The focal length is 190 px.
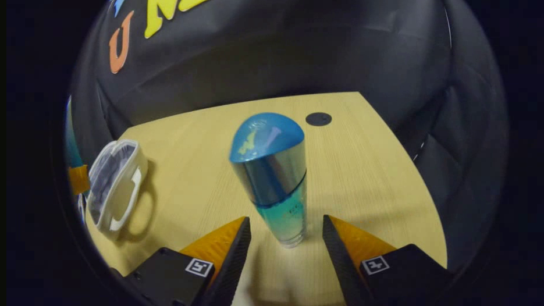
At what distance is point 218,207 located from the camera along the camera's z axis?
0.871 feet

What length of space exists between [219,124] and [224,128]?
4.2cm

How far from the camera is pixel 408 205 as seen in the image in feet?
0.651

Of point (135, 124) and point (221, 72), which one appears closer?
point (221, 72)

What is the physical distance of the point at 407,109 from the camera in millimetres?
558

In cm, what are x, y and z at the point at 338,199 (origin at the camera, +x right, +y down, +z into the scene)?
(9.0, 7.1, 24.0)

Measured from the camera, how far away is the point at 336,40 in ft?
1.429

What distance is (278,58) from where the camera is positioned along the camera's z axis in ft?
1.632

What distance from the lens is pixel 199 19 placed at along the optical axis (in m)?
0.407

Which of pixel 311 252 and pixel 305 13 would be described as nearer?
pixel 311 252

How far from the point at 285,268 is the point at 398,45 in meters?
0.682

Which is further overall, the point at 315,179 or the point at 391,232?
the point at 315,179

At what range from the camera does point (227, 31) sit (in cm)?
43.6

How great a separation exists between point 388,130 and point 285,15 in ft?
1.410

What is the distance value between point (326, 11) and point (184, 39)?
17.25 inches

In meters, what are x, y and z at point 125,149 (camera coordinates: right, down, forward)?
(-0.405, -0.009, 0.413)

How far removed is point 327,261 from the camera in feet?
0.560

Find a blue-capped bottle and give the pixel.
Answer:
[274, 180]
